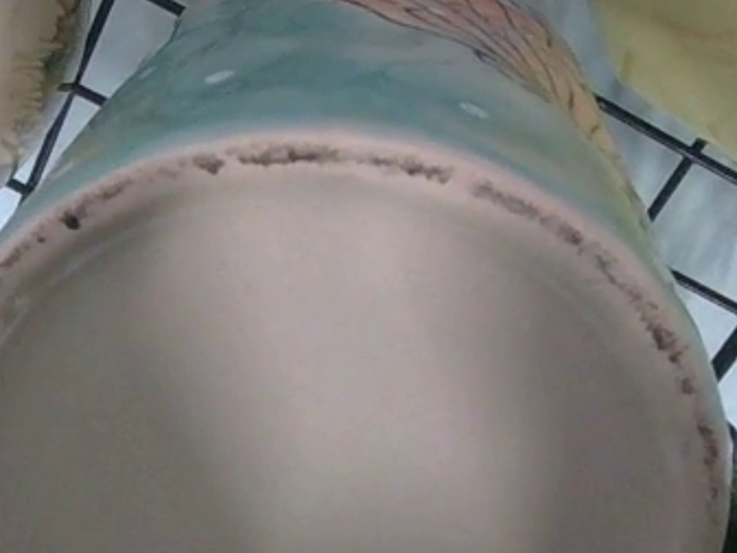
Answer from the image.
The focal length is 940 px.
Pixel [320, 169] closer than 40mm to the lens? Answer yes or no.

no

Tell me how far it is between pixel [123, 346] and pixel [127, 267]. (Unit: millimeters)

8mm

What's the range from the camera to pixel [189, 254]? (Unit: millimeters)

78mm

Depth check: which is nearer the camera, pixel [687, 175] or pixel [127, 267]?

pixel [127, 267]

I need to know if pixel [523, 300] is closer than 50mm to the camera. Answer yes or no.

no

